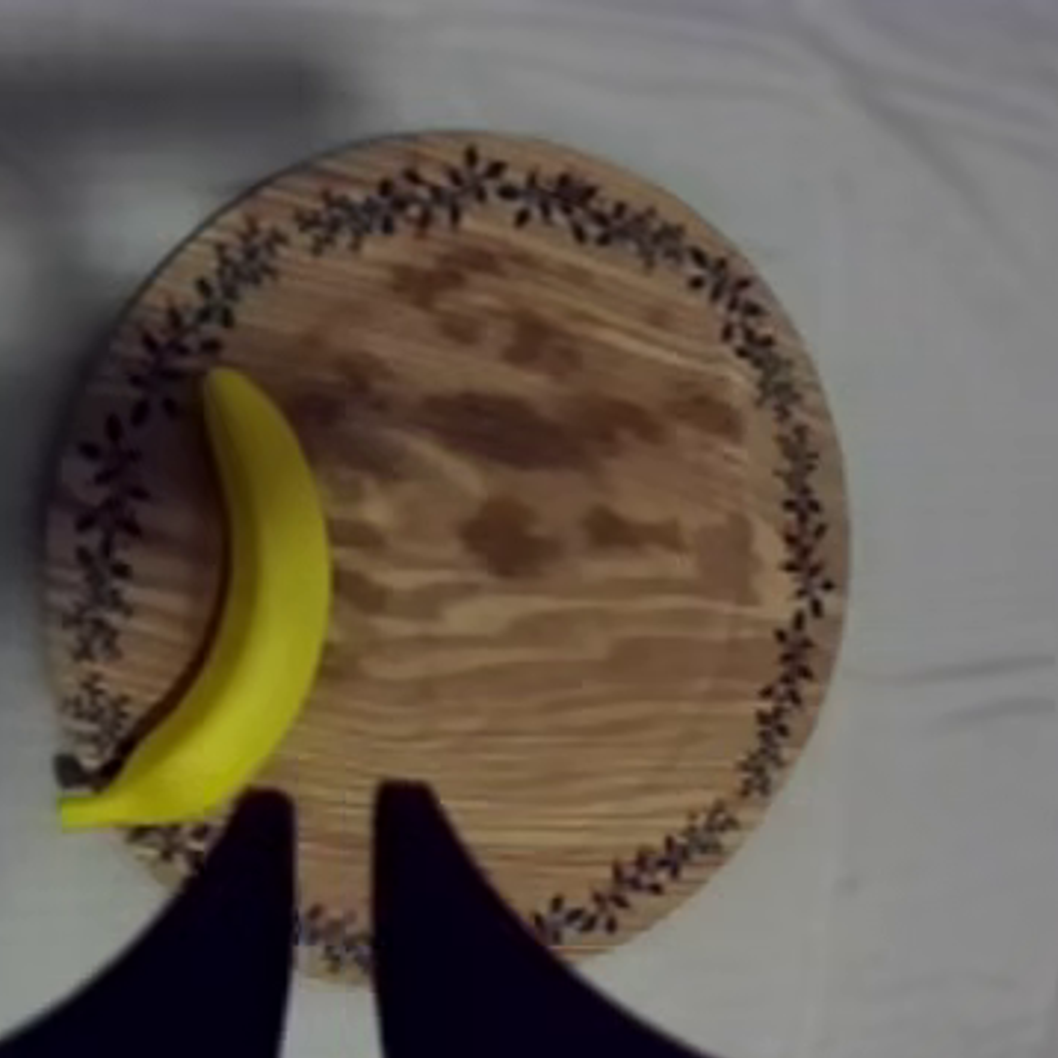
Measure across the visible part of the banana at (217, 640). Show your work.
Real size ≈ 12.7 cm
Edges: (146, 829), (295, 433)
Size in pixels = √((295 - 146)² + (829 - 433)²) = 423 px
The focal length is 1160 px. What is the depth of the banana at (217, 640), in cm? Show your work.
Depth = focal length × real size / size in pixels = 1160 × 12.7 / 423 = 34.8 cm
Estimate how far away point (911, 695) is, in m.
0.46
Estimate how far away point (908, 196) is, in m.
0.43
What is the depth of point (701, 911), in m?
0.44
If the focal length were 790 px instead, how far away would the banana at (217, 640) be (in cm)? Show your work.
Depth = focal length × real size / size in pixels = 790 × 12.7 / 423 = 23.7 cm
